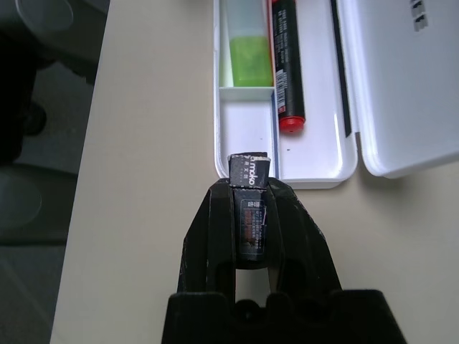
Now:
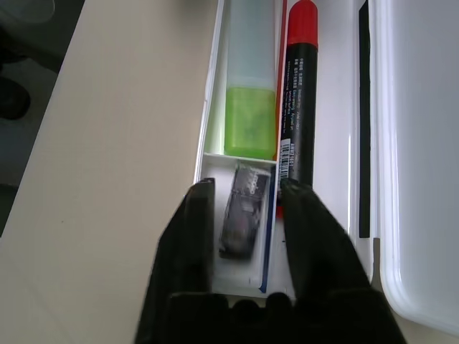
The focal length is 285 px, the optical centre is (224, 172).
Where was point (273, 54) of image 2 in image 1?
[262, 10]
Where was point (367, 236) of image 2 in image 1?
[350, 132]
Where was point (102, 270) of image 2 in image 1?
[155, 183]
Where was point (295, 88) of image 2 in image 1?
[281, 32]
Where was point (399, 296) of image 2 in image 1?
[375, 164]
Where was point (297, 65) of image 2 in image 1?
[281, 16]
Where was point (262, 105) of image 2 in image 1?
[258, 48]
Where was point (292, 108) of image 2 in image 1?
[281, 47]
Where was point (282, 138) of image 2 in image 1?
[277, 70]
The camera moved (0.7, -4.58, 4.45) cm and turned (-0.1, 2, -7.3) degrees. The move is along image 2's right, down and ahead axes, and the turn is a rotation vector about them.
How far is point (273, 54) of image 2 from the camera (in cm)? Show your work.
Match in image 1: (262, 10)
Lens distortion: small
Without the rotation = (262, 10) rotated by (0.1, -2, 7.3) degrees = (272, 16)
Shift in y = 16 - 54 = -38 px
Pixels from centre = 16 - 172 = -156 px
Depth = (focal length × move down - pixels from centre × move ahead) / shift = (285 × (-4.58) - (-156) × 4.45) / (-38) = (-1305.3 - (-694.2)) / (-38) = -611.1 / (-38) = 16.1 cm
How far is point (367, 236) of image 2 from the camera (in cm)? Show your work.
Match in image 1: (350, 132)
Lens distortion: small
Without the rotation = (350, 132) rotated by (0.1, -2, 7.3) degrees = (342, 148)
Shift in y = 148 - 236 = -88 px
Pixels from centre = 148 - 172 = -24 px
Depth = (focal length × move down - pixels from centre × move ahead) / shift = (285 × (-4.58) - (-24) × 4.45) / (-88) = (-1305.3 - (-106.8)) / (-88) = -1198.5 / (-88) = 13.6 cm
